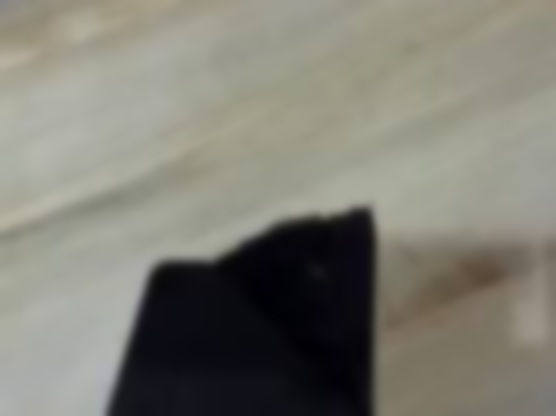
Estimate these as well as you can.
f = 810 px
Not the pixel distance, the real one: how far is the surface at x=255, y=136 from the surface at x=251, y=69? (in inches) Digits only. 1.6
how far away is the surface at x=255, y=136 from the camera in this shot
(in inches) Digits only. 18.8
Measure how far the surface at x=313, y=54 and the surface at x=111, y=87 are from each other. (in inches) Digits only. 4.8
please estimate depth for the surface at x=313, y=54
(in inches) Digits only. 18.9
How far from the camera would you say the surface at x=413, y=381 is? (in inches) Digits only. 17.6
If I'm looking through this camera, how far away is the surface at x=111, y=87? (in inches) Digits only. 19.3
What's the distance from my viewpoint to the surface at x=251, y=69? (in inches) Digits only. 19.0
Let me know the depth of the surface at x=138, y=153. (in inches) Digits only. 19.0
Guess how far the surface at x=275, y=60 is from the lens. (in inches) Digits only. 19.0
